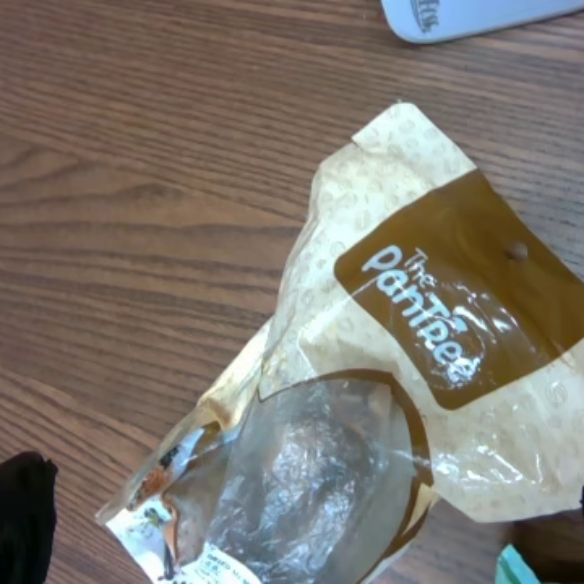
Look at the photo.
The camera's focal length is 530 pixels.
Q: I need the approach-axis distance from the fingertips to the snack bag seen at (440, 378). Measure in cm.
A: 7.4
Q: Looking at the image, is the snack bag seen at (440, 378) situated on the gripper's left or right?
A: right
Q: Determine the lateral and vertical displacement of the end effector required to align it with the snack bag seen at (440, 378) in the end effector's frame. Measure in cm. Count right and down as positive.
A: (3.5, 2.8)
